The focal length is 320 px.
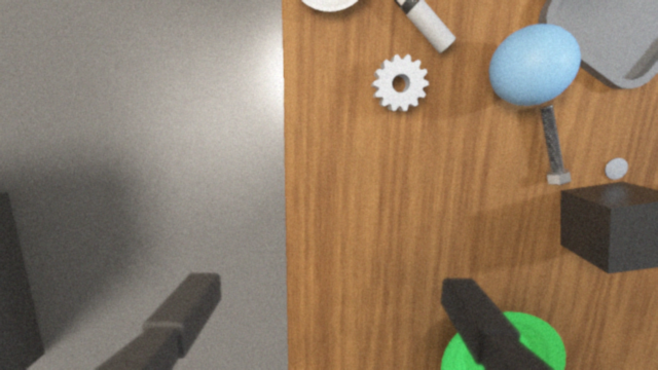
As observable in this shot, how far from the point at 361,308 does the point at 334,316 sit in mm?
33

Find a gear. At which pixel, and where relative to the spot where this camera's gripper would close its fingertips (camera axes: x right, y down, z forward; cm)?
[410, 83], offset (7.5, -12.4, 20.1)

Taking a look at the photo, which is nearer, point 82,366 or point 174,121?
point 174,121

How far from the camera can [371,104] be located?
32.0cm

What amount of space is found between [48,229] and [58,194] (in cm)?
13.3

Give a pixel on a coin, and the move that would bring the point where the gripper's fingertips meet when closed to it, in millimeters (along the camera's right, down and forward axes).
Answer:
(616, 168), offset (297, -48, 235)

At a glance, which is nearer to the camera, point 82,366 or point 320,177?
point 320,177

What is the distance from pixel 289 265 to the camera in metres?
0.363

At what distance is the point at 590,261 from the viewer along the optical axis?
0.309 m

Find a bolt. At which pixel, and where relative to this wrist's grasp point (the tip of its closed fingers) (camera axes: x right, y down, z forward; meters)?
(553, 148), offset (0.221, -0.067, 0.219)

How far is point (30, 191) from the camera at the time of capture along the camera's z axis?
1.022m

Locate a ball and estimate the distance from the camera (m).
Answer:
[534,65], 0.249 m

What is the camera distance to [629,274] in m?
0.358

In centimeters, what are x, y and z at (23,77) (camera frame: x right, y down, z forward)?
(-90.7, -31.9, 93.9)

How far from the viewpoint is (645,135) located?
321mm

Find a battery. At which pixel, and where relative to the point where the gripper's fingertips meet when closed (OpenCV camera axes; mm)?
[427, 23], offset (88, -176, 192)

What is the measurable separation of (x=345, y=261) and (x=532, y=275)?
0.697 ft

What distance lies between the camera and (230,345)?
1143mm

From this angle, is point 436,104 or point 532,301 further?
point 532,301

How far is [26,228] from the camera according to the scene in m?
1.052

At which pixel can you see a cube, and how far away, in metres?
(611, 225), 0.278 metres

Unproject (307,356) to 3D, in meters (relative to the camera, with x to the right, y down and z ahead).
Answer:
(-0.026, 0.212, 0.392)

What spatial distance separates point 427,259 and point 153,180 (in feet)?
3.065
